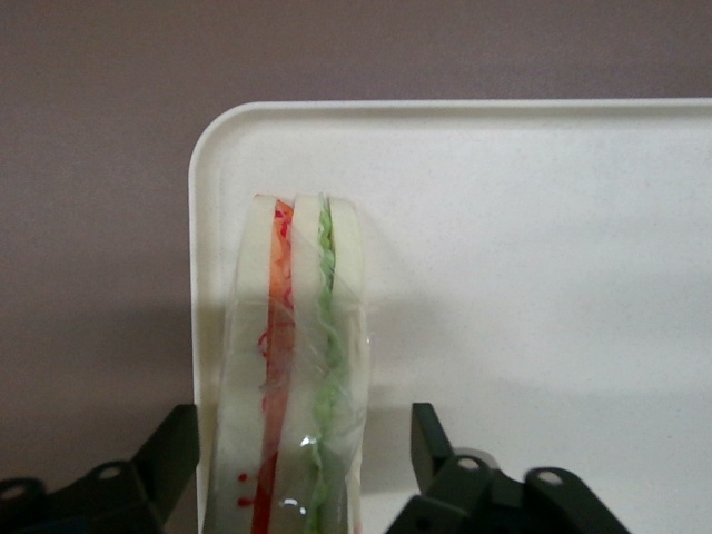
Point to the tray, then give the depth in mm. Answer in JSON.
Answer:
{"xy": [534, 279], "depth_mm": 201}

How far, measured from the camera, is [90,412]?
0.226 m

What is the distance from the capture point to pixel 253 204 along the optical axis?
0.194 metres

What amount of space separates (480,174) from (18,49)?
23.4 cm

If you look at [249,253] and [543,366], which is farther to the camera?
[543,366]

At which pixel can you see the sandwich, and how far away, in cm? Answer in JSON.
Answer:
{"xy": [296, 356], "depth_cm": 15.8}

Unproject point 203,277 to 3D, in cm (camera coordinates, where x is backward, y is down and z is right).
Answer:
(-20.7, 0.2, -7.5)

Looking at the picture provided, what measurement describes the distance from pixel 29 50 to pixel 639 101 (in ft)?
0.950

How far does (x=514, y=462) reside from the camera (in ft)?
0.683

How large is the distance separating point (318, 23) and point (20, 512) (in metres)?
0.208

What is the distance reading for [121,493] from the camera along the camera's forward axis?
0.326 feet

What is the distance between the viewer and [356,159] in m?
0.202

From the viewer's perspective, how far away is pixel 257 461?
0.465 feet

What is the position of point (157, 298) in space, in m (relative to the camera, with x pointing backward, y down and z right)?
(-0.219, 0.013, -0.103)

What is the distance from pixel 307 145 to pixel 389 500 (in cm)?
17.8

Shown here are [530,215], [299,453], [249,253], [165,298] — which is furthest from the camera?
[165,298]

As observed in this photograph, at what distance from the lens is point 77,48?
0.692 feet

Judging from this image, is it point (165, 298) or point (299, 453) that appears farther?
point (165, 298)

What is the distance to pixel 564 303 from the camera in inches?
7.89
